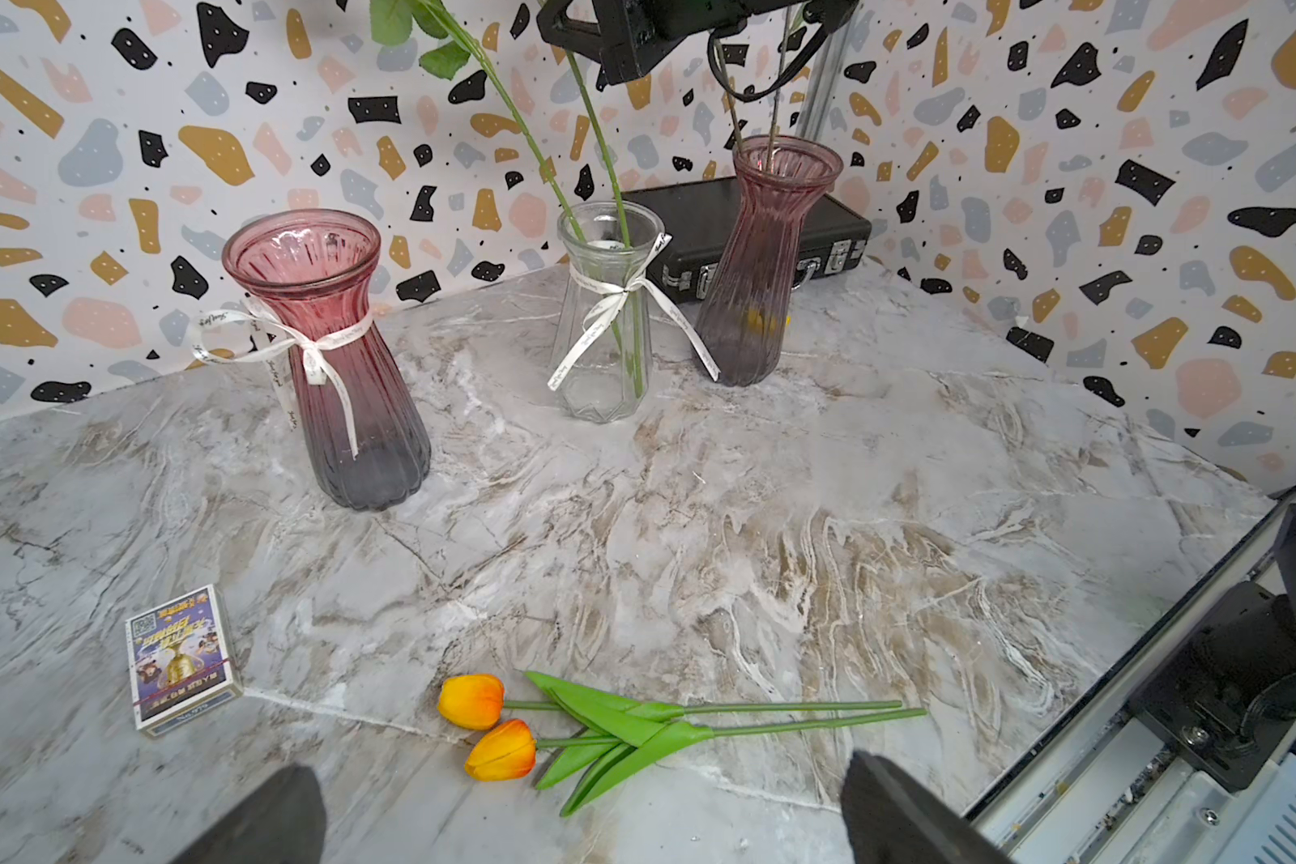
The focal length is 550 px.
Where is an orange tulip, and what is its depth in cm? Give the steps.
Pixel: (504, 755)
Edges: (468, 773), (533, 740)
Size in pixels = sqrt((533 - 468)**2 + (773 - 740)**2) = 73 px
Real size ~ 4.5 cm
Depth = focal length * real size / size in pixels = 550 * 4.5 / 73 = 33.9 cm
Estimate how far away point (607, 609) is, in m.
0.439
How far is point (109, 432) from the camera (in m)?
0.537
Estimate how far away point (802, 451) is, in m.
0.556
